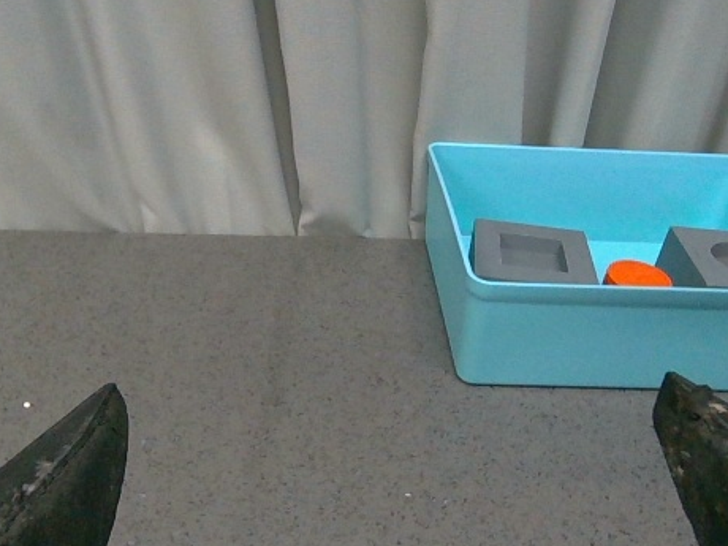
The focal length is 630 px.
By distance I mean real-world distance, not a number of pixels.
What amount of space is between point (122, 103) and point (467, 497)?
1.476 ft

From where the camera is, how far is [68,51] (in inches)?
21.82

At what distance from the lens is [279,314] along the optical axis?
1.816 feet

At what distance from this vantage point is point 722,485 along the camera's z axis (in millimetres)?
87

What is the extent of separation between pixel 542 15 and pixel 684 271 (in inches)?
10.03

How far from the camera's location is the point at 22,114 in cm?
56.5

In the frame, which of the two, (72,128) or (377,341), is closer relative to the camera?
(377,341)

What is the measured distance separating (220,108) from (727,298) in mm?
442

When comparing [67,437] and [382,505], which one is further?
[382,505]

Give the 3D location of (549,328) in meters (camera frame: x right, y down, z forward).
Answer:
(0.130, 0.039, 0.452)

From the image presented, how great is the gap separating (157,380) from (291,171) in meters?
0.257

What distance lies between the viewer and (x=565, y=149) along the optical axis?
24.84 inches

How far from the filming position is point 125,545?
35.5 cm

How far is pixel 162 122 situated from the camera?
0.596 m

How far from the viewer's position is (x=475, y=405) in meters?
0.472

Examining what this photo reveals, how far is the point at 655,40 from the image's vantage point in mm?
599

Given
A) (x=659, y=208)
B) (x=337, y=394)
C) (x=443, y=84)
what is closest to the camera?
(x=337, y=394)

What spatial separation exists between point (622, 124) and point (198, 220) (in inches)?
17.45

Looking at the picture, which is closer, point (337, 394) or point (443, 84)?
point (337, 394)

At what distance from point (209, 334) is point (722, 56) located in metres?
0.549

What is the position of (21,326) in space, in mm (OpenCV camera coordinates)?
(-289, 45, 513)

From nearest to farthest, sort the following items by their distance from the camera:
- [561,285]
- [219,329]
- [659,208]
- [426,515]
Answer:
[426,515]
[561,285]
[219,329]
[659,208]

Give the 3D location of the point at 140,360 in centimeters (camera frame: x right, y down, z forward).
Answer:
(-17.7, 6.9, 48.8)
